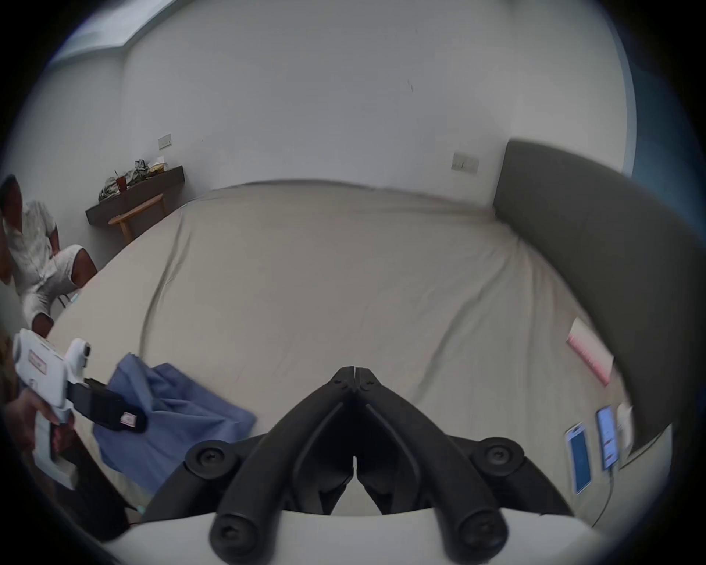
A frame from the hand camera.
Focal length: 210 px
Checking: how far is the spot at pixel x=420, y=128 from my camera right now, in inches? Roughly 37.4 in.
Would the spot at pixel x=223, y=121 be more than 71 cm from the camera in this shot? Yes.
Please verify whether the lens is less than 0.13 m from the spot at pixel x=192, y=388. No.
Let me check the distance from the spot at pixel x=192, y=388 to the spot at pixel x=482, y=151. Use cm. Roughly 162.4 cm.
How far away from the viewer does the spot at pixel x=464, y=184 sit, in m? Roughly 1.124 m.
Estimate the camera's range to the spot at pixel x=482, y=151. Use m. Roughly 0.963 m.
